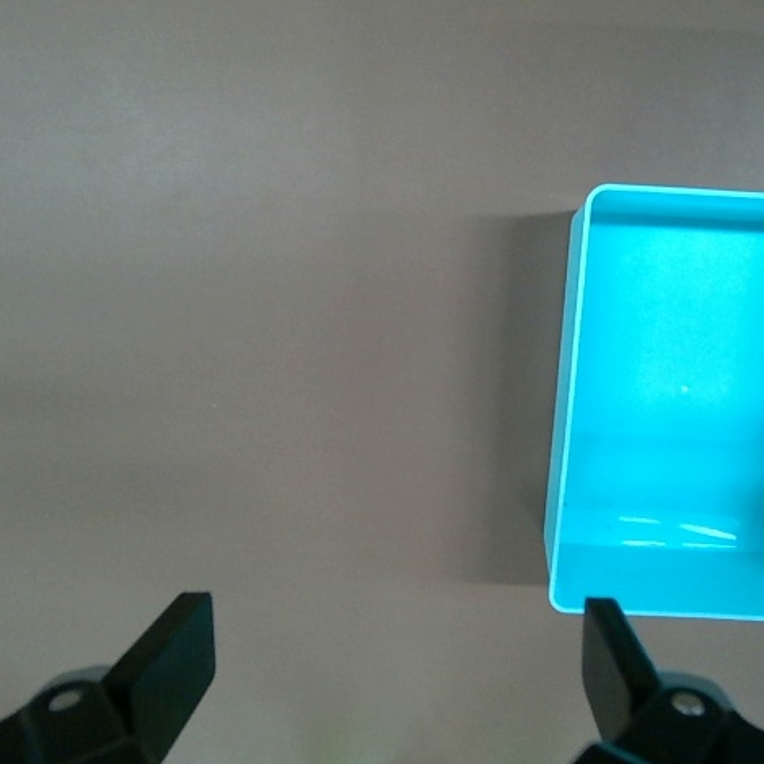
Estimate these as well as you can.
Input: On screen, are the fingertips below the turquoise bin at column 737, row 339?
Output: yes
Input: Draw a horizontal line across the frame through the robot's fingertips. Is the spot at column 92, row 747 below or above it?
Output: below
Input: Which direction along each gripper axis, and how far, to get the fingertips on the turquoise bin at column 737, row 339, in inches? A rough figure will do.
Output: 10 in right; 2 in up; 13 in forward
